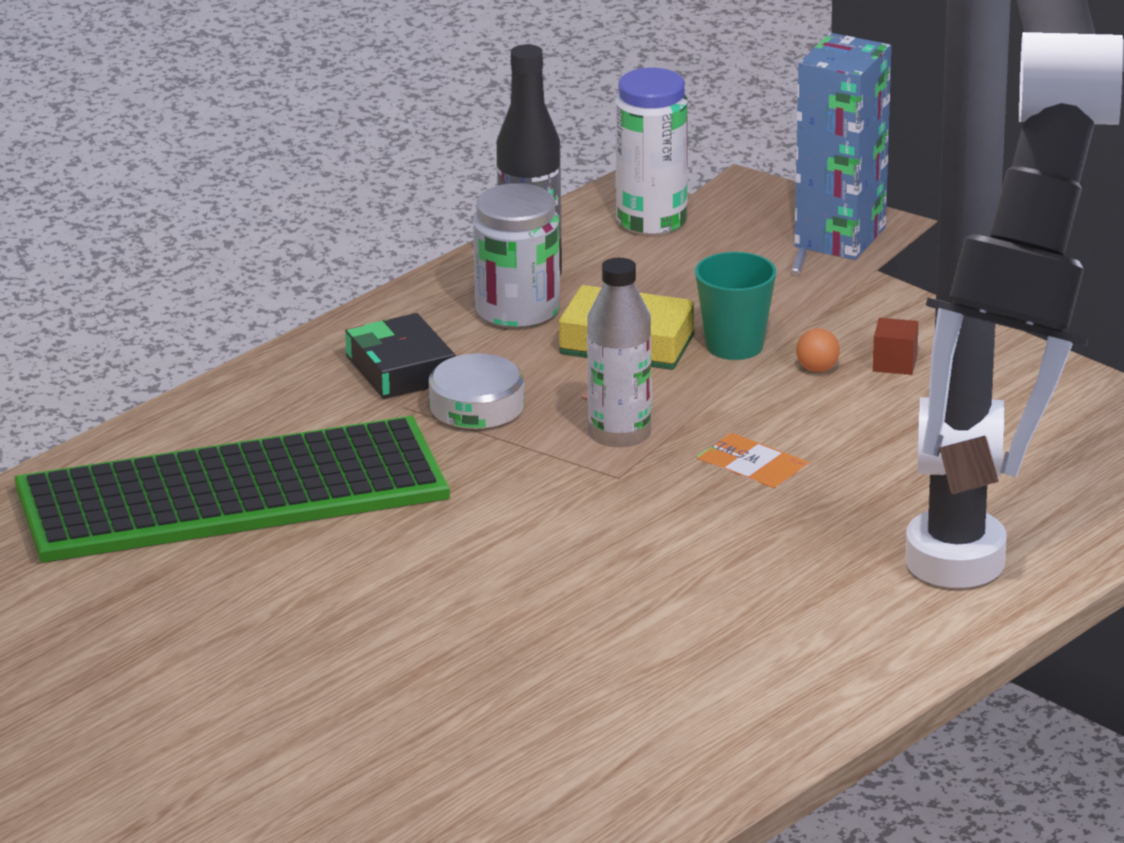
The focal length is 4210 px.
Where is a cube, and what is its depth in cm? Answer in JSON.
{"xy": [895, 346], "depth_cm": 381.0}
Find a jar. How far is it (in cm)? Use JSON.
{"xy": [516, 256], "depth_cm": 385.7}
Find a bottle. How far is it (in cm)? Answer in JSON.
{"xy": [619, 359], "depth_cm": 366.9}
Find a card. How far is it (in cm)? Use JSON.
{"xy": [753, 460], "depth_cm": 369.4}
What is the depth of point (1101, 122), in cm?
295.7
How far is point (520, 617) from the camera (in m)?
3.481
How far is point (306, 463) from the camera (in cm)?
366.7
